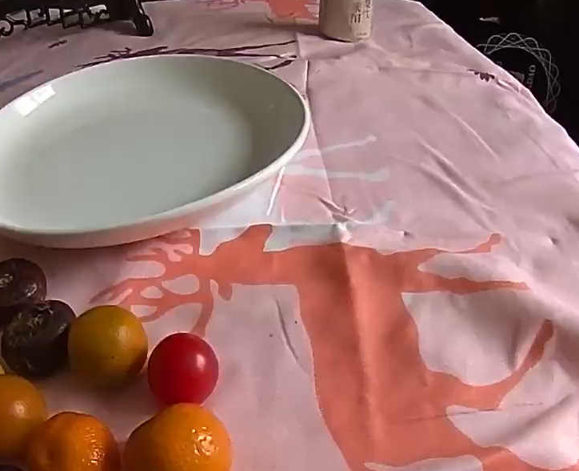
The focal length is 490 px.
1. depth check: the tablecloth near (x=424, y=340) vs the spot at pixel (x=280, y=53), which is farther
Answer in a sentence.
As for the tablecloth near (x=424, y=340) and the spot at pixel (x=280, y=53), the farther away is the spot at pixel (x=280, y=53).
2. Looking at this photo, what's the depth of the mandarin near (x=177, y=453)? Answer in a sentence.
From where the picture was taken, the mandarin near (x=177, y=453) is about 15.3 cm away.
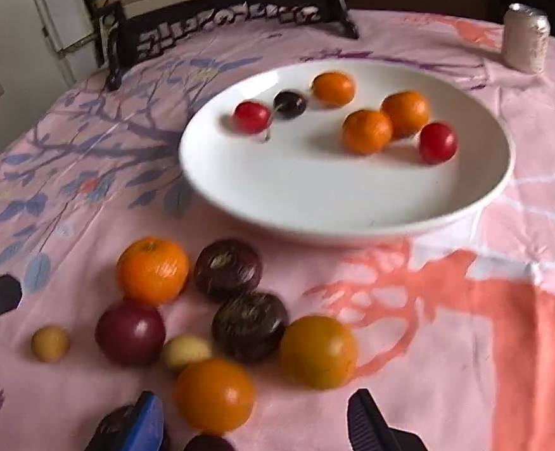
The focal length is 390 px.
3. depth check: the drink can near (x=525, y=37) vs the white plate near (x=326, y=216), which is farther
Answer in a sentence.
As for the drink can near (x=525, y=37) and the white plate near (x=326, y=216), the farther away is the drink can.
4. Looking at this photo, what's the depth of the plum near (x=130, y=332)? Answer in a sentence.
From where the picture was taken, the plum near (x=130, y=332) is about 18.2 cm away.
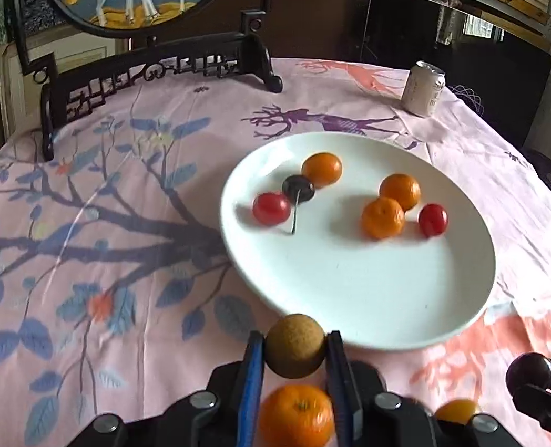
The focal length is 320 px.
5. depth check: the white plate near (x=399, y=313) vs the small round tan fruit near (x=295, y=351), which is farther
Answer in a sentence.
As for the white plate near (x=399, y=313) and the small round tan fruit near (x=295, y=351), the farther away is the white plate.
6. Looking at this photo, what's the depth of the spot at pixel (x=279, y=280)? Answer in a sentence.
From where the picture was taken, the spot at pixel (x=279, y=280) is about 24.1 cm away.
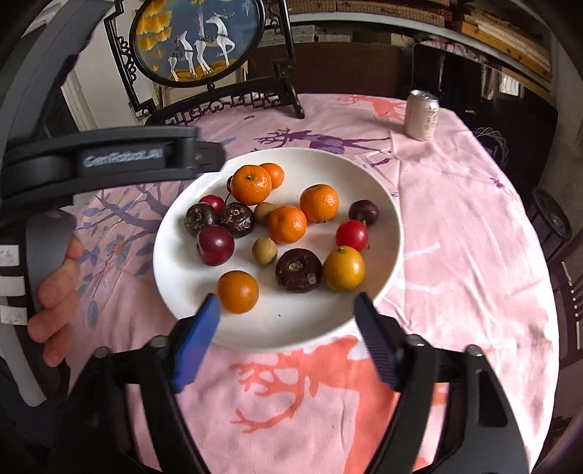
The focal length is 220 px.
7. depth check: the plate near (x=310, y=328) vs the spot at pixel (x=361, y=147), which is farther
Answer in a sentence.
As for the plate near (x=310, y=328) and the spot at pixel (x=361, y=147), the farther away is the spot at pixel (x=361, y=147).
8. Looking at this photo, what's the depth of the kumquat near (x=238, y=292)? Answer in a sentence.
From where the picture was taken, the kumquat near (x=238, y=292) is about 16.7 cm away.
